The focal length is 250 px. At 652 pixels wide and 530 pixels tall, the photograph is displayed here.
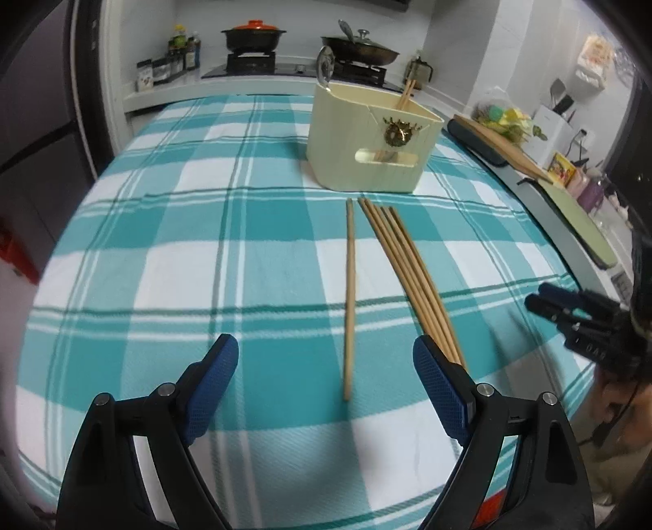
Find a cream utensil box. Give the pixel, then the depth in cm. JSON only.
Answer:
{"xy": [373, 139], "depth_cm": 26.7}

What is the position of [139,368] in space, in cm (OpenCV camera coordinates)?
(-14.3, 7.7, 14.6)

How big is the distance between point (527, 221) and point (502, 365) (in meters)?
0.390

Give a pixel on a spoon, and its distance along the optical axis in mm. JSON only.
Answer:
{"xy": [325, 67], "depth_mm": 266}

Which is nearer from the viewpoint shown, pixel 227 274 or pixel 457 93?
pixel 227 274

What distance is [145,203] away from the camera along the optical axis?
0.256 meters

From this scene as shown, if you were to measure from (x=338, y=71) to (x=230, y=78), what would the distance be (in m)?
0.464

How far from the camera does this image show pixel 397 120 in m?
0.251

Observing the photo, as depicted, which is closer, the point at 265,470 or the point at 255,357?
the point at 265,470

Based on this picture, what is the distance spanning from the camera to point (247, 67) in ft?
2.143

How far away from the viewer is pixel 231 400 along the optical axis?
15.0cm

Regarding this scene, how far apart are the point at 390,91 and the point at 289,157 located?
65.1cm

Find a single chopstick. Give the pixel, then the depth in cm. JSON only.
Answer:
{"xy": [349, 294], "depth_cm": 22.2}

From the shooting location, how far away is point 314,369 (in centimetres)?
17.7

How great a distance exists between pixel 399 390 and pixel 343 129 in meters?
0.269

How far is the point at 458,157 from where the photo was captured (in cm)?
52.6

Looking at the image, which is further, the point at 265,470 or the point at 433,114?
the point at 433,114

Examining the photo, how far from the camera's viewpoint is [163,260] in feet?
0.694

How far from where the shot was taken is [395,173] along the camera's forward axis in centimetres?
31.8

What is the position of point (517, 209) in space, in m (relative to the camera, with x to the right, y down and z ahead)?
(0.432, -0.135, 0.428)
